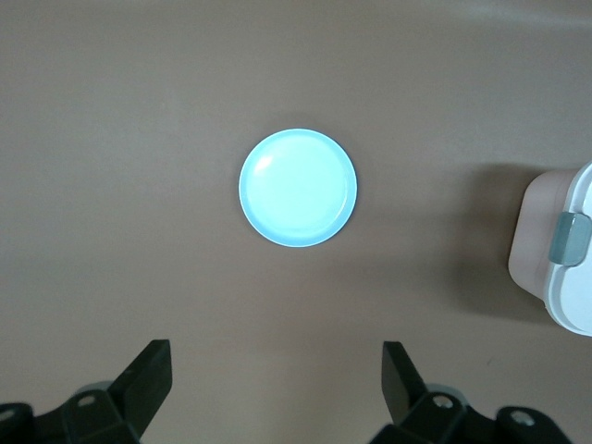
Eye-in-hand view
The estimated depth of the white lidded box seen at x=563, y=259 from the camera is 44 centimeters.
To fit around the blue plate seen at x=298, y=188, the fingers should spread 19 centimeters.
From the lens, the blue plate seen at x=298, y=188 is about 58 centimeters away.
